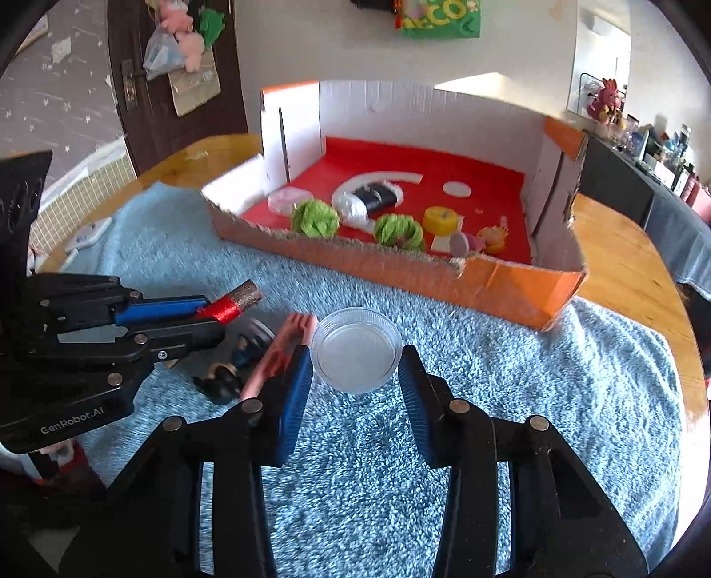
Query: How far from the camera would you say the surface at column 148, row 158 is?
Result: 0.939 m
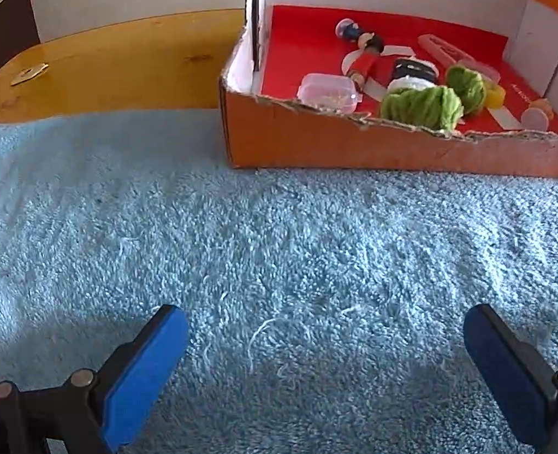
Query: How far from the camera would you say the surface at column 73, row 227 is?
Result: 0.149 m
